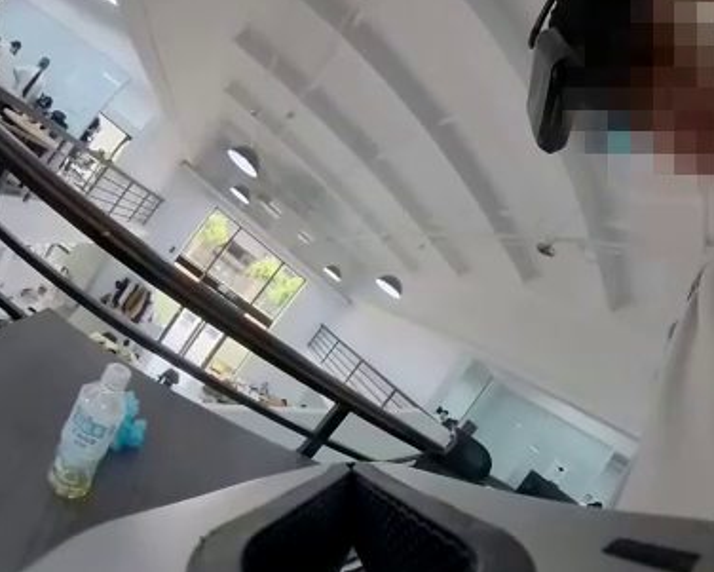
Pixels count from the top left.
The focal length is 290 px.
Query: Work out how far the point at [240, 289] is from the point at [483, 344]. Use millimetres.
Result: About 6044 millimetres apart.
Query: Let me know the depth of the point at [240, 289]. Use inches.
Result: Looks like 290 inches.
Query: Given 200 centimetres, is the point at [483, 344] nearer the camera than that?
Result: no
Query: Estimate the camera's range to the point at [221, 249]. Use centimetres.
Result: Looks like 709 centimetres.
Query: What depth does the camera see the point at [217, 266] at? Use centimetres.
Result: It's roughly 708 centimetres from the lens.
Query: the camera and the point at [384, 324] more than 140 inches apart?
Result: yes
